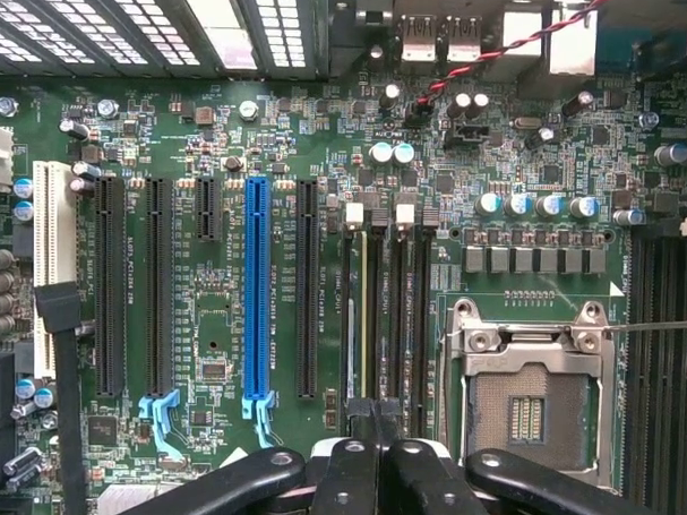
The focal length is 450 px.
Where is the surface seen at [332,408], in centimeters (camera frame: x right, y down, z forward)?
(-0.5, 6.4, 19.0)

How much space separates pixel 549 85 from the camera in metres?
0.174

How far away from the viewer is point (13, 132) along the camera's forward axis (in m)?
0.184

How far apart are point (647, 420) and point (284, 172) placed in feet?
0.628

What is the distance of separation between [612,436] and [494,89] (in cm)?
16.0

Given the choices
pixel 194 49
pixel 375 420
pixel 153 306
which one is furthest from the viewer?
pixel 153 306

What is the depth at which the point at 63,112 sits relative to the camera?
0.185 m

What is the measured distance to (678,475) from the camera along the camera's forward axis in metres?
0.194

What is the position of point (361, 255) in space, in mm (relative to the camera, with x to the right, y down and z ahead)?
(8, -1, 188)

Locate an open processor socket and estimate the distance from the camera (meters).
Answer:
(529,401), 0.191 meters

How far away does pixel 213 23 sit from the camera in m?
0.142

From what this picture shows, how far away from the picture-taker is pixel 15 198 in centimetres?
18.5

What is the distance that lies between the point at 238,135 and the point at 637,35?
16.8 centimetres

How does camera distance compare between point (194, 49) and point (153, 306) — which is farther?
point (153, 306)

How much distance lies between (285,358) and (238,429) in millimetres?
37

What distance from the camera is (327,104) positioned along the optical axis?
18.8 centimetres

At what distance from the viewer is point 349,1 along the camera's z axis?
157mm

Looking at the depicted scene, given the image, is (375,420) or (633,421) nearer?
(375,420)
